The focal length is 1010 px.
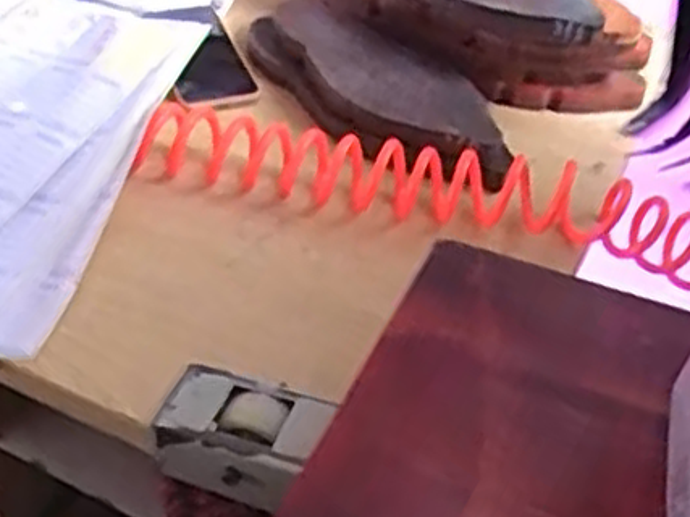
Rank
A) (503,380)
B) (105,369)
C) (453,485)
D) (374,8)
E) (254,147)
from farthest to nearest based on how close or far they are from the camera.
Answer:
1. (374,8)
2. (254,147)
3. (105,369)
4. (503,380)
5. (453,485)

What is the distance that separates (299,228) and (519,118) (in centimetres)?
26.8

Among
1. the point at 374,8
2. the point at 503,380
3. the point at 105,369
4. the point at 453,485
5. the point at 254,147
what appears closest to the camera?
the point at 453,485

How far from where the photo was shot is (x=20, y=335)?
26.53 inches

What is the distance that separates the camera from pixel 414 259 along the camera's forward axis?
0.794 meters

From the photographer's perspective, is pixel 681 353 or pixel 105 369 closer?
pixel 681 353

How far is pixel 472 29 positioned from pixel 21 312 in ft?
1.498

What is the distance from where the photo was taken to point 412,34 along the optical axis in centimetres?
96.4

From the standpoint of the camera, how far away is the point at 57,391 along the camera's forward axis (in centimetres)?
65.6

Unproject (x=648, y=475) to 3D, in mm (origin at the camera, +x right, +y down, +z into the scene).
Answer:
(150, 107, 500)

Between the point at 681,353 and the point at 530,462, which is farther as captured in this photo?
the point at 681,353

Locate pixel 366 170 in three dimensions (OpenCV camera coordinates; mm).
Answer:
(17, -71, 814)

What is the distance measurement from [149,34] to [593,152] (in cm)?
40.3

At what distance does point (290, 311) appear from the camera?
0.722 meters

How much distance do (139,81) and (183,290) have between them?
17.9cm

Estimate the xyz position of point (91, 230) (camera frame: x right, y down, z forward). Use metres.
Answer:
(-0.181, -0.020, 0.724)

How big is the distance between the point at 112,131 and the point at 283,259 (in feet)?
0.530

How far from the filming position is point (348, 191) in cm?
81.3

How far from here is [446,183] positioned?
0.813m

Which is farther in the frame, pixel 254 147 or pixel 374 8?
pixel 374 8

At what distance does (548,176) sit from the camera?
0.903 meters

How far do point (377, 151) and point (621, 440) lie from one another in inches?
14.76

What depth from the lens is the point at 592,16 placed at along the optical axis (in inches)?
31.26
